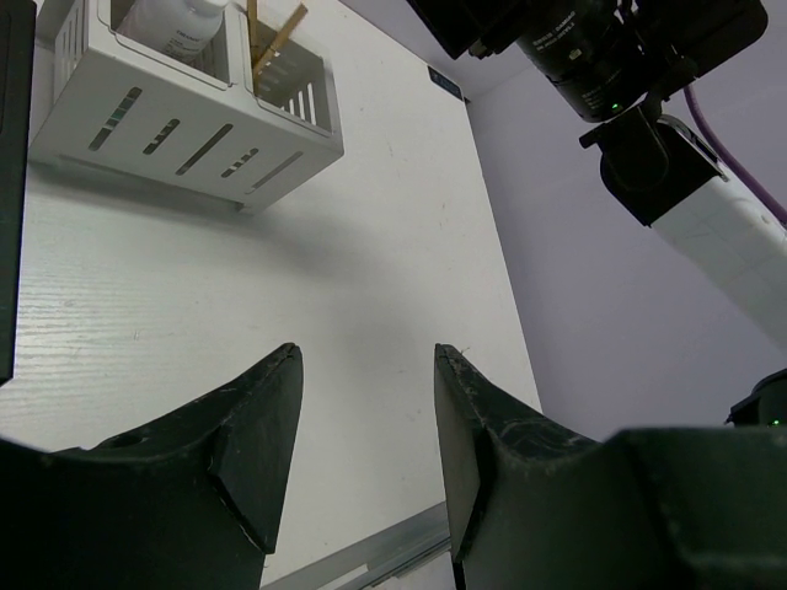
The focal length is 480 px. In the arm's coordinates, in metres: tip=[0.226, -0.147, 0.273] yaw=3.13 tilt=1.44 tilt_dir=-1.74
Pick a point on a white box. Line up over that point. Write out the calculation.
White box: at (135, 111)
Where the gripper would land: (64, 451)
Offset right in the picture ≈ -0.044 m, after correcting for the viewing angle (in raw pixels, the point is right of the landing spot)
Offset up in the picture ≈ 0.194 m
Picture right, in the arm's axes = (cos(yaw), sin(yaw)) = (cos(3.13), sin(3.13)) = (-1.000, 0.012)
Picture up, in the arm's axes = (-sin(yaw), cos(yaw)) = (-0.012, -1.000)
Move = offset right × picture right + offset up × picture up = -0.044 × (-1.000, 0.012) + 0.194 × (-0.012, -1.000) = (0.042, -0.195) m
Target = tip + move = (0.226, -0.147) + (0.042, -0.195) = (0.268, -0.342) m
Length of the move = √(0.042² + (-0.195)²) = 0.199 m
Lined up before moving (within 0.02 m)? 0.199 ≥ 0.02, so no
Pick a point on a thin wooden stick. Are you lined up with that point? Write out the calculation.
Thin wooden stick: at (277, 46)
Where the gripper would land: (64, 451)
Offset right in the picture ≈ 0.023 m
Offset up in the picture ≈ 0.291 m
Picture right, in the arm's axes = (cos(yaw), sin(yaw)) = (cos(3.13), sin(3.13)) = (-1.000, 0.012)
Picture up, in the arm's axes = (-sin(yaw), cos(yaw)) = (-0.012, -1.000)
Move = offset right × picture right + offset up × picture up = 0.023 × (-1.000, 0.012) + 0.291 × (-0.012, -1.000) = (-0.026, -0.291) m
Target = tip + move = (0.226, -0.147) + (-0.026, -0.291) = (0.200, -0.438) m
Length of the move = √((-0.026)² + (-0.291)²) = 0.292 m
Lined up (within 0.02 m)? 0.292 ≥ 0.02, so no
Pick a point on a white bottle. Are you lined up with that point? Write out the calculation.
White bottle: at (176, 27)
Where the gripper would land: (64, 451)
Offset right in the picture ≈ -0.049 m, after correcting for the viewing angle (in raw pixels, the point is right of the landing spot)
Offset up in the picture ≈ 0.225 m
Picture right, in the arm's axes = (cos(yaw), sin(yaw)) = (cos(3.13), sin(3.13)) = (-1.000, 0.012)
Picture up, in the arm's axes = (-sin(yaw), cos(yaw)) = (-0.012, -1.000)
Move = offset right × picture right + offset up × picture up = -0.049 × (-1.000, 0.012) + 0.225 × (-0.012, -1.000) = (0.046, -0.226) m
Target = tip + move = (0.226, -0.147) + (0.046, -0.226) = (0.272, -0.373) m
Length of the move = √(0.046² + (-0.226)²) = 0.231 m
Lined up (within 0.02 m)? 0.231 ≥ 0.02, so no
